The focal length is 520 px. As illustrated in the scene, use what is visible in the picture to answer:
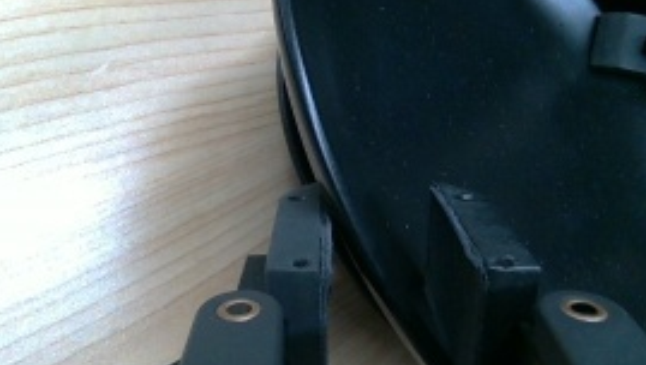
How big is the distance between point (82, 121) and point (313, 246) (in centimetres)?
9.8

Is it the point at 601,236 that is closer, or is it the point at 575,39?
the point at 601,236

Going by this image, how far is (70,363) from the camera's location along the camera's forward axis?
0.121 metres

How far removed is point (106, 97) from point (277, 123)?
56 millimetres

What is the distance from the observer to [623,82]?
0.227 m

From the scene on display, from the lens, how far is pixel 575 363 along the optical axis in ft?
0.197

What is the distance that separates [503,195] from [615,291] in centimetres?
5.7

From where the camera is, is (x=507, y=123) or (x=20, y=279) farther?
(x=507, y=123)

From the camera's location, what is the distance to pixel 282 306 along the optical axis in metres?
0.077

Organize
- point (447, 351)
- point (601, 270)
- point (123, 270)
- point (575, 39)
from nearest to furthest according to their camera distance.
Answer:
point (447, 351) → point (123, 270) → point (601, 270) → point (575, 39)

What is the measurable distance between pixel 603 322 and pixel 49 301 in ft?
0.387

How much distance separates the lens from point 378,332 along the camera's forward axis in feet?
0.545

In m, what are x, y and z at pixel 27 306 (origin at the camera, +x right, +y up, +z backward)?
(-0.069, -0.029, -0.122)

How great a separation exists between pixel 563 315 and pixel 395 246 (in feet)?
0.161

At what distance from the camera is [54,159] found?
0.141 m

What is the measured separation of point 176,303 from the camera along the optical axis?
139mm

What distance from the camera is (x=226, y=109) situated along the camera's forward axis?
178 millimetres

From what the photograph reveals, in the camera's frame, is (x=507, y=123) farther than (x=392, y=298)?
Yes

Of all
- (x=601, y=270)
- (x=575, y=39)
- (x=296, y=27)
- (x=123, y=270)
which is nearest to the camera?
(x=296, y=27)

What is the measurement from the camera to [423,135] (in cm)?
16.4

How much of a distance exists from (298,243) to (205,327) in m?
0.022

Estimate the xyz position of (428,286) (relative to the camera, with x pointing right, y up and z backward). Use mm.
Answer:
(22, -21, -105)

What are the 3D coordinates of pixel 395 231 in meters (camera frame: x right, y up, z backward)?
(0.017, -0.012, -0.121)
